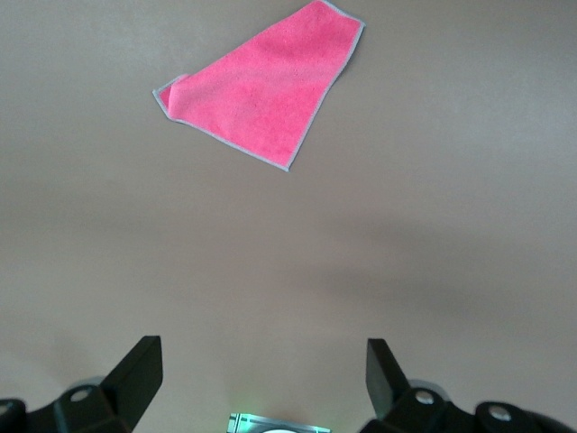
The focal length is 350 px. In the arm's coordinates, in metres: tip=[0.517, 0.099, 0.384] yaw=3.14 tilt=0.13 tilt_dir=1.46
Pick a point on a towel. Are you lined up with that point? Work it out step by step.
Towel: pixel (257, 99)
Going straight down, the gripper lands at: (284, 195)
Offset right in the image: about -0.036 m
Offset up in the image: about 0.140 m
Image right, in the arm's axes = (cos(yaw), sin(yaw)) = (cos(3.14), sin(3.14)) = (-1.000, 0.002)
Image up, in the arm's axes = (-sin(yaw), cos(yaw)) = (-0.002, -1.000)
Move = offset right * image right + offset up * image up = -0.036 * (-1.000, 0.002) + 0.140 * (-0.002, -1.000) = (0.036, -0.140) m
Target = tip + move = (0.517, 0.099) + (0.036, -0.140) = (0.553, -0.041) m
Length of the move = sqrt(0.036^2 + (-0.140)^2) = 0.145 m
Lined up (within 0.02 m)? 0.145 >= 0.02, so no
